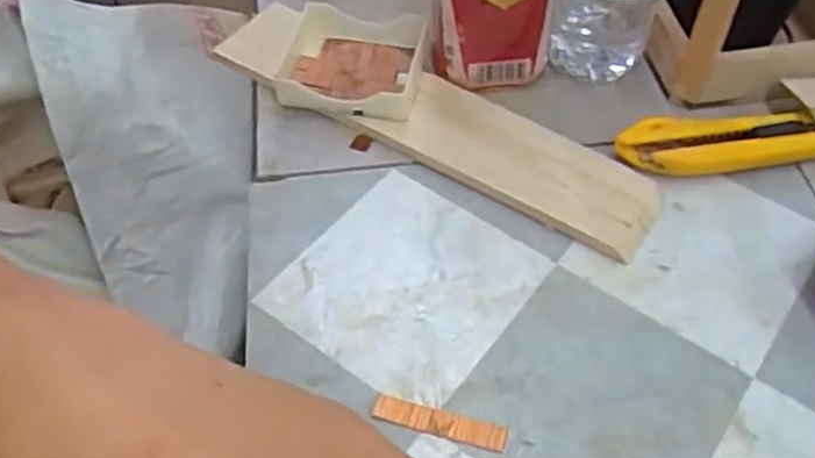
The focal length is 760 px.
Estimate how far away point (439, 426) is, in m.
0.322
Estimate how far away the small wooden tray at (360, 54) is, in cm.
44.0
